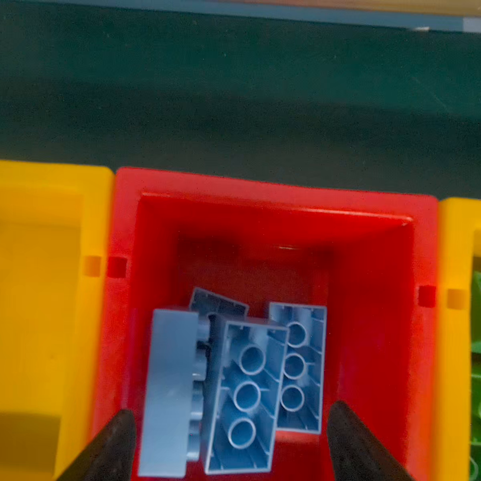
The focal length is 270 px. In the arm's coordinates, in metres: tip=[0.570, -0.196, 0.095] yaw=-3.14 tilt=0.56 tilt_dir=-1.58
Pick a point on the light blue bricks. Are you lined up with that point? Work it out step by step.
Light blue bricks: at (242, 391)
Where the gripper would land: (224, 378)
Error right in the picture ~ 0.009 m
Error up in the picture ~ -0.007 m
Picture right, in the arm's axes = (cos(yaw), sin(yaw)) = (cos(-3.14), sin(-3.14)) = (-1.000, -0.002)
Picture up, in the arm's axes = (-sin(yaw), cos(yaw)) = (0.002, -1.000)
Move = error right * picture right + error up * picture up = 0.009 * (-1.000, -0.002) + (-0.007) * (0.002, -1.000) = (-0.009, 0.007) m
Goal = tip + move = (0.570, -0.196) + (-0.009, 0.007) = (0.561, -0.189) m
Length of the move = sqrt((-0.009)**2 + 0.007**2) = 0.011 m
Lined up (within 0.02 m)? 0.011 < 0.02, so yes
